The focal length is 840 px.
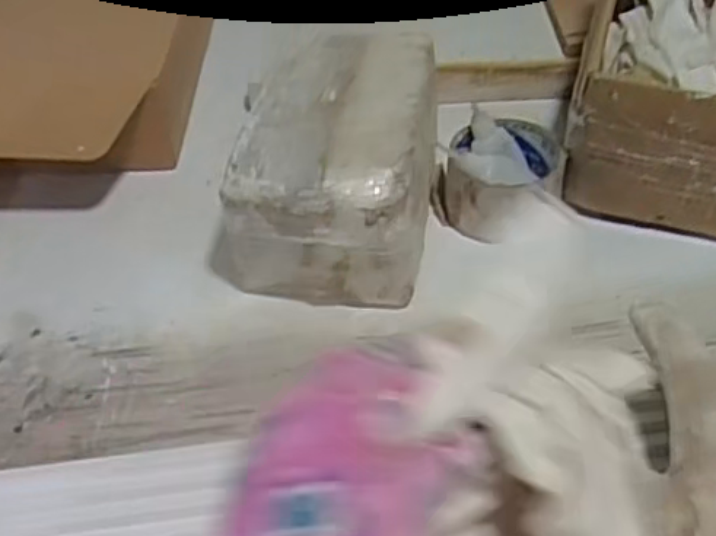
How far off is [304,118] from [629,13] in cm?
29.0

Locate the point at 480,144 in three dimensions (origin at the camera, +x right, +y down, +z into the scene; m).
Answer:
(0.092, -0.093, 0.642)

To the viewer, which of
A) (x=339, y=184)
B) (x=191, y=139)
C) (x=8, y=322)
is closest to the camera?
(x=339, y=184)

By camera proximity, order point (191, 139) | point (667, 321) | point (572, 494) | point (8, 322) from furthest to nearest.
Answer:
1. point (191, 139)
2. point (8, 322)
3. point (667, 321)
4. point (572, 494)

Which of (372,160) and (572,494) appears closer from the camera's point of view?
(572,494)

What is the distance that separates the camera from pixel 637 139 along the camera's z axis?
1.902 feet

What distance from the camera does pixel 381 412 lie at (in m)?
0.323

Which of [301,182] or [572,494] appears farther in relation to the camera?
[301,182]

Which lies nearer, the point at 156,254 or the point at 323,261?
the point at 323,261

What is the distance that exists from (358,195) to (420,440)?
233 mm

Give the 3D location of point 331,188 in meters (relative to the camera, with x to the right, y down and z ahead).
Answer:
(-0.017, -0.050, 0.530)

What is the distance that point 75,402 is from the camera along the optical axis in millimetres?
541

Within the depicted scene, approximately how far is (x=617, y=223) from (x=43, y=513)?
0.452 meters

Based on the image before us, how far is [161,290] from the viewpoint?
2.004 feet

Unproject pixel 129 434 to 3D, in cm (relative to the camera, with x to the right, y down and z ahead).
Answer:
(-14.3, 10.4, 52.0)

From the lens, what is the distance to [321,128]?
22.62 inches

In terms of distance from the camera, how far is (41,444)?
0.518 m

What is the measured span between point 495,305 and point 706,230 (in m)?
0.339

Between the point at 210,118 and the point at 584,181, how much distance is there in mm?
334

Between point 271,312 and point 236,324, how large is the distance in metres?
0.026

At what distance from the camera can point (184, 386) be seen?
1.802 ft

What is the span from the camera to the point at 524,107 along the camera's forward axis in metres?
0.766

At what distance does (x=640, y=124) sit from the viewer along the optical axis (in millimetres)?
571
